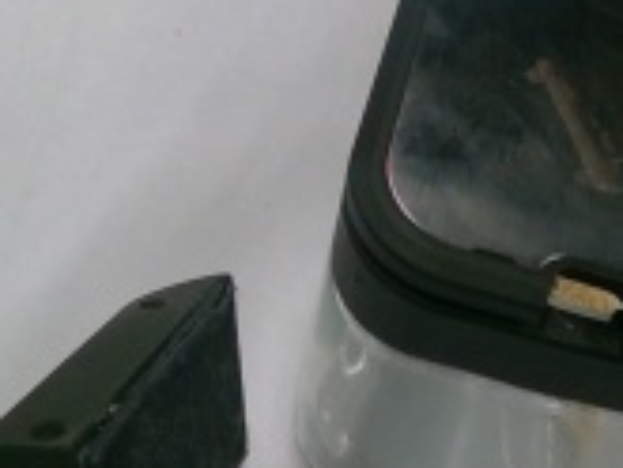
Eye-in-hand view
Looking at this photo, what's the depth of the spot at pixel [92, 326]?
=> 19.3 cm.
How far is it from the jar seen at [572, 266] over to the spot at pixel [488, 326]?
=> 1.4 cm.
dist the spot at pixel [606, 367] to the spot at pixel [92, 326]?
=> 12.3 cm.
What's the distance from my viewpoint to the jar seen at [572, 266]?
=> 10.9 cm.
